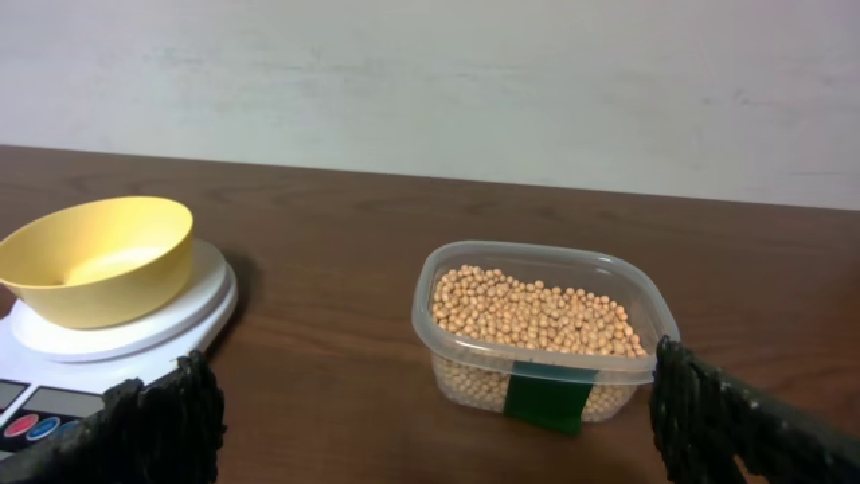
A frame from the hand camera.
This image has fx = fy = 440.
Input: Using a camera-centered coordinate system with x right, y down, z forward, where is the green label, in cm?
Output: [7.2, 9.9, 26.4]
